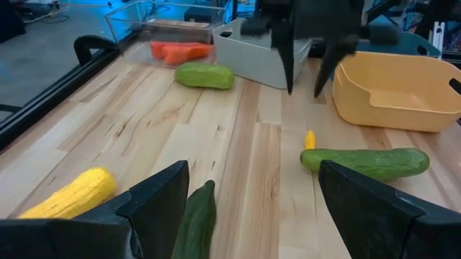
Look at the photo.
Does the left side of the frame lie nearer to the yellow squash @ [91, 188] than the right side does? yes
Say the cucumber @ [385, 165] is blown leftward. Does it drift toward the edge or the middle of the image? the middle
A curtain drawn sideways across the camera's view hides the cucumber sooner than the yellow squash. Was it drawn from the right or left? right
